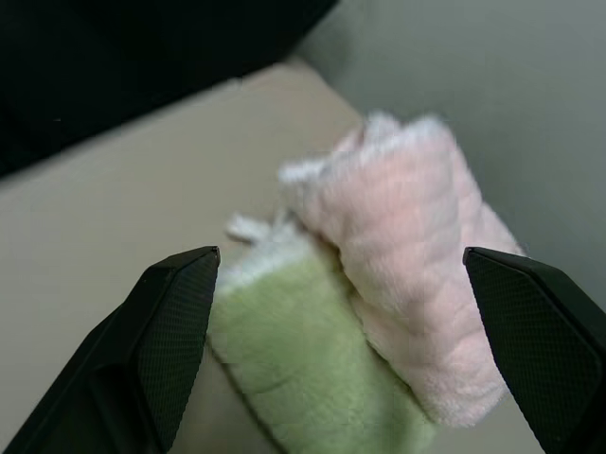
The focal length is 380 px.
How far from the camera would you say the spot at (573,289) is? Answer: 7.2 cm
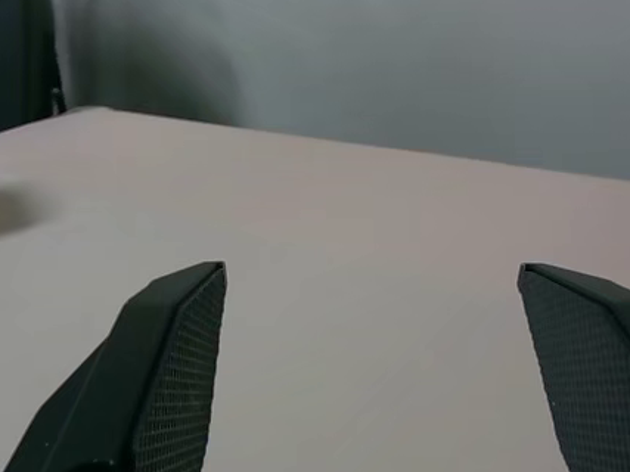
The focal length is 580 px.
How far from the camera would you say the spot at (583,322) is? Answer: 8.0 cm
